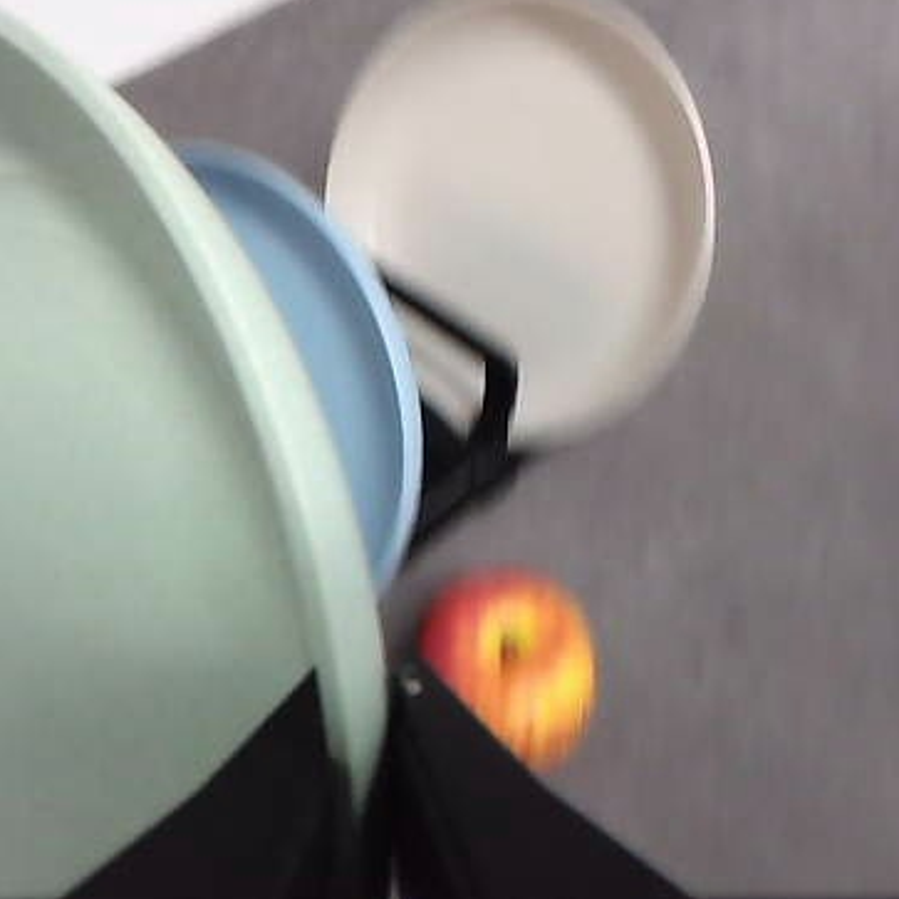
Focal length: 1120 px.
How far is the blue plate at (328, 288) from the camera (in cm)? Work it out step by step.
Physical span ≈ 13.6 cm
Edge pixels: (251, 155), (415, 508)
Span in pixels = sqrt((415 - 251)^2 + (508 - 155)^2) = 389 px
Distance = focal length * physical span / span in pixels = 1120 * 13.6 / 389 = 39.2 cm
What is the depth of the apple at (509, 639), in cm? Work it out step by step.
Physical span ≈ 6.9 cm
Edge pixels: (454, 584), (589, 719)
Span in pixels = sqrt((589 - 454)^2 + (719 - 584)^2) = 191 px
Distance = focal length * physical span / span in pixels = 1120 * 6.9 / 191 = 40.5 cm
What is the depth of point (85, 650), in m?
0.165
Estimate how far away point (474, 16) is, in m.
0.496
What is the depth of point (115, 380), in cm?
15.6
